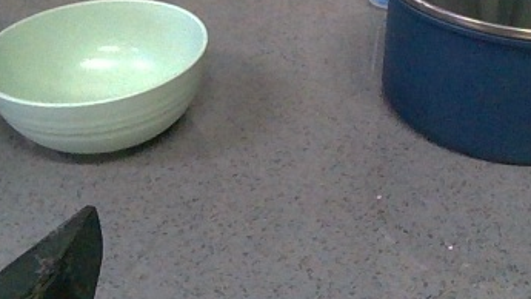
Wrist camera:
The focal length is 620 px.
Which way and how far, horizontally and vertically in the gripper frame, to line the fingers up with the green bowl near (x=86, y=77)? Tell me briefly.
Move 6.0 inches to the left and 5.5 inches down.

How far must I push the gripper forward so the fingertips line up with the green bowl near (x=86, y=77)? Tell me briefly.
11.6 inches or so.

